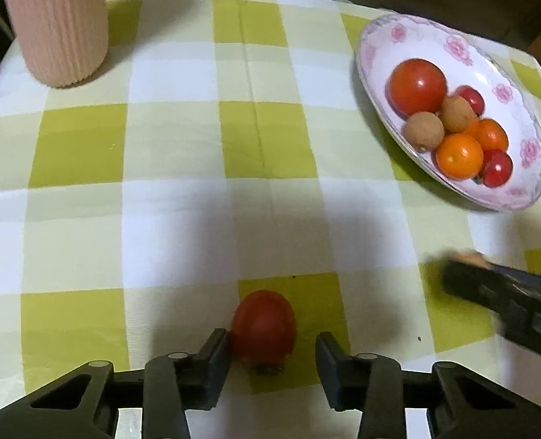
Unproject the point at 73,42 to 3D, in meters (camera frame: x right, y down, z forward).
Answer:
(-0.110, -0.104, 0.169)

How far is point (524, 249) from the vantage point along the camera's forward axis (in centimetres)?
24.1

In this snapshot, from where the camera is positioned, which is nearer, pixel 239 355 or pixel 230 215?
pixel 239 355

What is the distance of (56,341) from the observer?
144mm

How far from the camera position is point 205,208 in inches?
7.52

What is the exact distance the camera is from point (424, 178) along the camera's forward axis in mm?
238

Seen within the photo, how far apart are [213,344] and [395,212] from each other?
14.7cm

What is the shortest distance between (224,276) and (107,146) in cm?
10.1

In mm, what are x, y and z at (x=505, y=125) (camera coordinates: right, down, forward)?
(209, -90, 272)

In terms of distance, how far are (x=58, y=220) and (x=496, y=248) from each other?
0.286 metres

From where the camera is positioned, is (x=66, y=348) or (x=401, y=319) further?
(x=401, y=319)

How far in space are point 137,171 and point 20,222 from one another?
0.071m

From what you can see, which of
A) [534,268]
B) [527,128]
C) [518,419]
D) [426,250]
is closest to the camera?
[518,419]

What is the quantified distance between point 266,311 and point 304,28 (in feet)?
0.761

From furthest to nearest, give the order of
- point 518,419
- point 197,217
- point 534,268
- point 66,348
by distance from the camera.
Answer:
1. point 534,268
2. point 197,217
3. point 66,348
4. point 518,419

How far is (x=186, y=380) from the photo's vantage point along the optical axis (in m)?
0.095

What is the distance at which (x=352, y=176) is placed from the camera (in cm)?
22.4

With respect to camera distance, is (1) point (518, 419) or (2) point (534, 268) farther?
(2) point (534, 268)

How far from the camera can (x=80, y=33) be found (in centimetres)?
16.8

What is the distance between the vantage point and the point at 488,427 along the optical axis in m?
0.055

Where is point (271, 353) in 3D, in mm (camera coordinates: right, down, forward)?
(0, 55, 142)

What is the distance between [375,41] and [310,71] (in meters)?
0.059

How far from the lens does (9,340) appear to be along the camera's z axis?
0.448 feet
